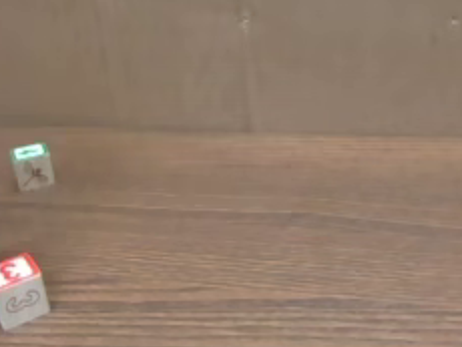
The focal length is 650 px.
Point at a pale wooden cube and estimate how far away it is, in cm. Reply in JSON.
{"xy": [13, 279], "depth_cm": 39.5}
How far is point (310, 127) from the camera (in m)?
0.644
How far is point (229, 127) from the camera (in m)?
0.664
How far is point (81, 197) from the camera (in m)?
0.549
